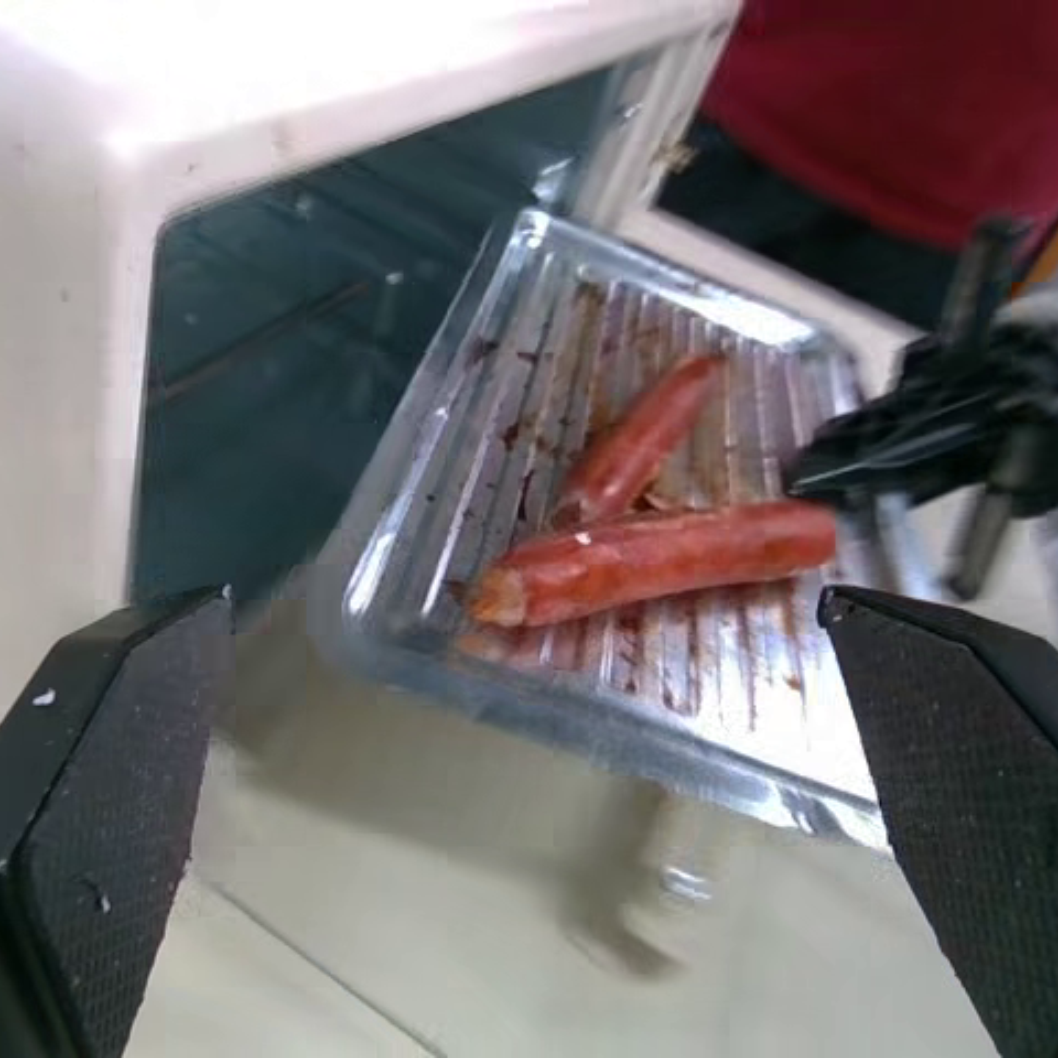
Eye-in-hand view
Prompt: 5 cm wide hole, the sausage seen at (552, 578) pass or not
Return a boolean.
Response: true

